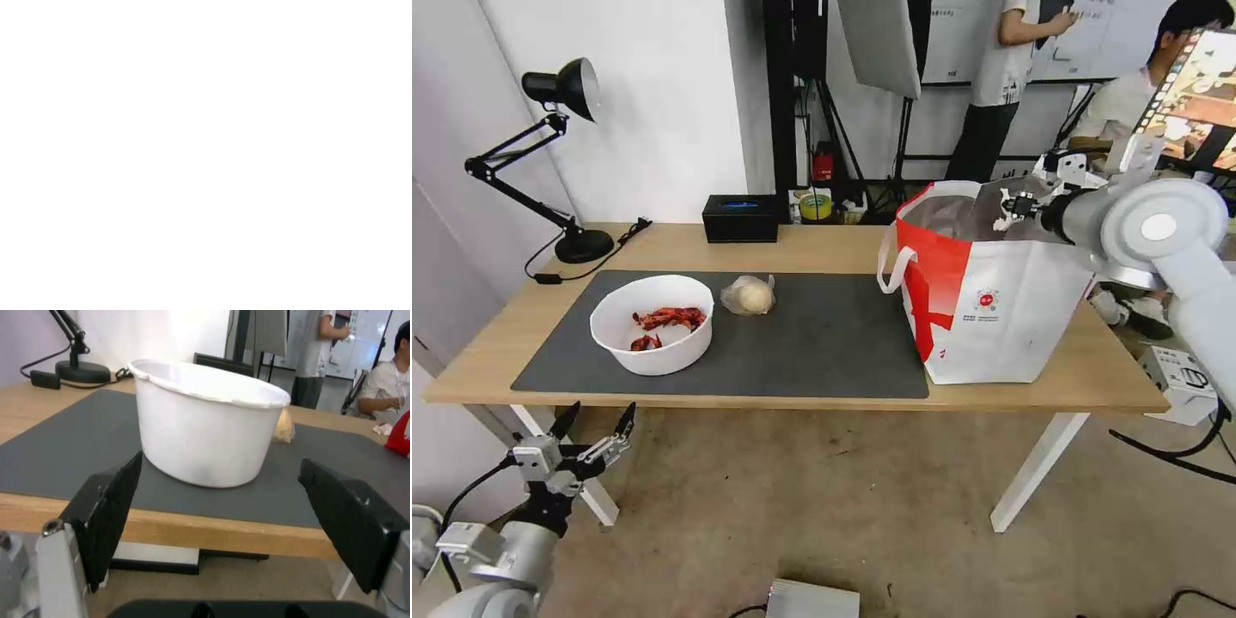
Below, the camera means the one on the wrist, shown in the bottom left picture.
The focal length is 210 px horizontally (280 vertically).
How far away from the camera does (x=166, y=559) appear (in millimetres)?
1105

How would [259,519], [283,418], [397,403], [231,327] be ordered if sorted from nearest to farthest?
[259,519] < [283,418] < [231,327] < [397,403]

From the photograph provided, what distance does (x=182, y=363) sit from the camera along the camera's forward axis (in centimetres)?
38.9

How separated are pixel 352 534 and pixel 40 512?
240mm

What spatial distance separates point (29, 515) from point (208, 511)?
0.172 m

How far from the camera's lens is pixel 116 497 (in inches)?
3.77

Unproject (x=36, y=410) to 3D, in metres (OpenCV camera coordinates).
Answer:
(-0.291, -0.071, 0.354)

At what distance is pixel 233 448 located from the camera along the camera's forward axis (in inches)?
9.25

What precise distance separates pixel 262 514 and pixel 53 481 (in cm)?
23.0

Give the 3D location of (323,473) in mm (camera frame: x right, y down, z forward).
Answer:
(59, 3, 104)

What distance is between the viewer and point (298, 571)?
1.302 m

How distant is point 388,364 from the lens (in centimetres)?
200.0

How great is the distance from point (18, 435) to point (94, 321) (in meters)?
0.628

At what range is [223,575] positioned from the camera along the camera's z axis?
1168 mm

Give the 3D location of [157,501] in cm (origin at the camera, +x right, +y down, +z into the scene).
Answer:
(-5.1, 2.9, 22.5)

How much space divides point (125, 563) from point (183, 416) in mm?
1029

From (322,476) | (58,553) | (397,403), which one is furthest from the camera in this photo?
(397,403)

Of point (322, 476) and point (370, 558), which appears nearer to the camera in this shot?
point (370, 558)

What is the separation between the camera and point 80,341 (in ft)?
1.923

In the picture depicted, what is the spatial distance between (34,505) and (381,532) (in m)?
0.252

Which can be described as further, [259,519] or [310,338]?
[310,338]

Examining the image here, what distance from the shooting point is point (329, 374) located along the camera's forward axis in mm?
2995

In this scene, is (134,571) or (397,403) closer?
(134,571)
